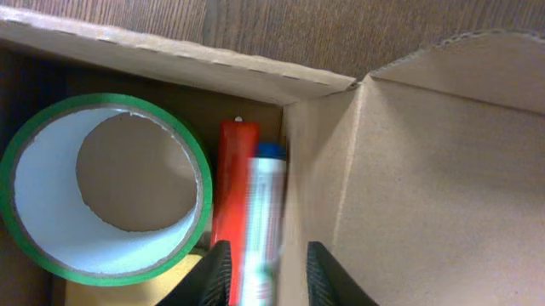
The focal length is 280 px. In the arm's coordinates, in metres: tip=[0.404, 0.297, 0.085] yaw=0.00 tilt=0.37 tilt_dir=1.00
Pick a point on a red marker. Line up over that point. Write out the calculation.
Red marker: at (232, 195)
Going straight down, the gripper lands at: (248, 204)
Offset right in the picture ≈ -0.009 m
Offset up in the picture ≈ 0.005 m
Picture right, in the arm's axes = (cos(yaw), sin(yaw)) = (cos(0.00), sin(0.00)) = (1.000, 0.000)
Picture up, in the arm's axes = (-sin(yaw), cos(yaw)) = (0.000, 1.000)
Move = offset right * picture right + offset up * picture up = -0.009 * (1.000, 0.000) + 0.005 * (0.000, 1.000) = (-0.009, 0.005) m
New position = tip + move = (0.404, 0.297) + (-0.009, 0.005) = (0.395, 0.302) m
Distance to move = sqrt((-0.009)^2 + 0.005^2) = 0.010 m
Already lined up (within 0.02 m)? 0.010 < 0.02, so yes
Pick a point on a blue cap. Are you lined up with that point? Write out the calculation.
Blue cap: at (271, 151)
Going straight down, the gripper lands at: (248, 204)
Offset right in the picture ≈ 0.013 m
Offset up in the picture ≈ 0.028 m
Picture right, in the arm's axes = (cos(yaw), sin(yaw)) = (cos(0.00), sin(0.00)) = (1.000, 0.000)
Picture up, in the arm's axes = (-sin(yaw), cos(yaw)) = (0.000, 1.000)
Move = offset right * picture right + offset up * picture up = 0.013 * (1.000, 0.000) + 0.028 * (0.000, 1.000) = (0.013, 0.028) m
New position = tip + move = (0.404, 0.297) + (0.013, 0.028) = (0.417, 0.325) m
Distance to move = sqrt(0.013^2 + 0.028^2) = 0.031 m
Lined up (within 0.02 m)? 0.031 >= 0.02, so no
